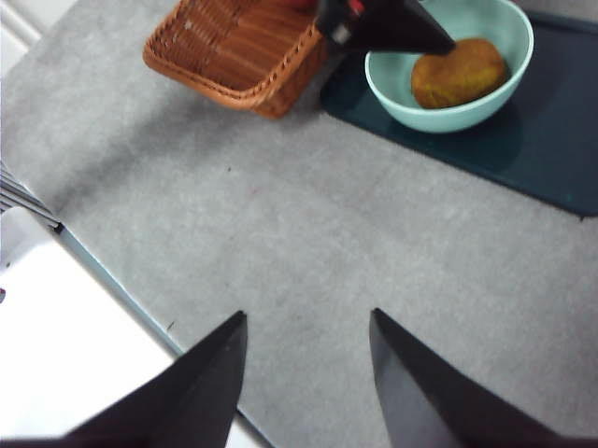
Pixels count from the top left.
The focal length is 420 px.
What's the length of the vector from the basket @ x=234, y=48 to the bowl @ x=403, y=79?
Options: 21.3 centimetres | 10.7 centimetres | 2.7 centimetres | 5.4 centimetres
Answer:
21.3 centimetres
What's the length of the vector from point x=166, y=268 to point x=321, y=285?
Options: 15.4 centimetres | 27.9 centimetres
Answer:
15.4 centimetres
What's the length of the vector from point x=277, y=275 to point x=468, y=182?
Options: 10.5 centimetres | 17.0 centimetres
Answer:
17.0 centimetres
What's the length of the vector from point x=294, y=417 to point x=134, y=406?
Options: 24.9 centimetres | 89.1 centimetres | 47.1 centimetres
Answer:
24.9 centimetres
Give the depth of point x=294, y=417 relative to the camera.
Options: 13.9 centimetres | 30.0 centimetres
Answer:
30.0 centimetres
